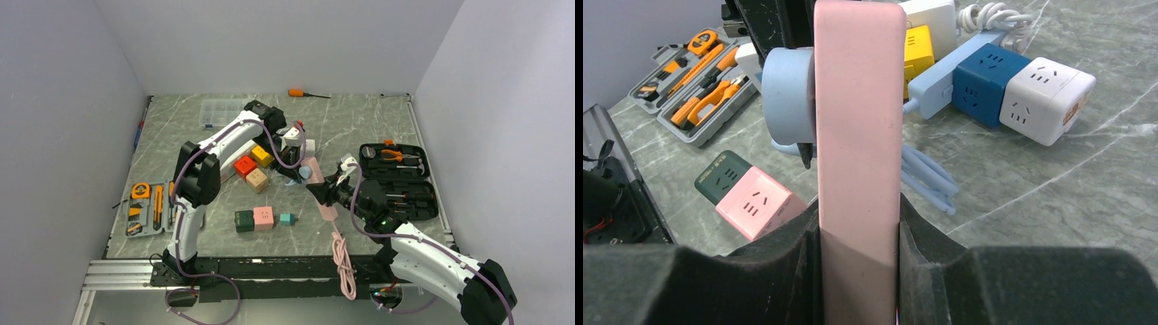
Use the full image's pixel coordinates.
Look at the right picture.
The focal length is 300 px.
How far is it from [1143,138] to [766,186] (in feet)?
1.24

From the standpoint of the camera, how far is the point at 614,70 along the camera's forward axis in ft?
1.89

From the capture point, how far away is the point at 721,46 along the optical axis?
54.2 centimetres

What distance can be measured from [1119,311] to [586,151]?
0.72 m

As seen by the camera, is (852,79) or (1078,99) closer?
(852,79)

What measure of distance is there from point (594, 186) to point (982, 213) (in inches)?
19.02

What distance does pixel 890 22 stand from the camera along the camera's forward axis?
0.281 feet

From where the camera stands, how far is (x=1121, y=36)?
0.36m

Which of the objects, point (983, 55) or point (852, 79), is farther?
point (983, 55)

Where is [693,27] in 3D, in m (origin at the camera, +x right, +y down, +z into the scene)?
(-0.390, -0.286, 0.621)

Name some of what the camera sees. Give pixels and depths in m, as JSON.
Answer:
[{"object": "pink socket strip", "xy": [858, 115], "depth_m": 0.090}]

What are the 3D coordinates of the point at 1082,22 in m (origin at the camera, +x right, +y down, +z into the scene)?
(0.274, -0.184, 0.385)

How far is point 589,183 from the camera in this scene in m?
0.38

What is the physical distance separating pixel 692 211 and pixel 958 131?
1.175 feet

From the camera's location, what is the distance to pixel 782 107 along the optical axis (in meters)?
0.10

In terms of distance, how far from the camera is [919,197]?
0.32 m

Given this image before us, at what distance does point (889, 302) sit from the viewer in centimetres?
10.3

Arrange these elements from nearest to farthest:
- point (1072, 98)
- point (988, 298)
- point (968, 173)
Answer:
1. point (988, 298)
2. point (1072, 98)
3. point (968, 173)
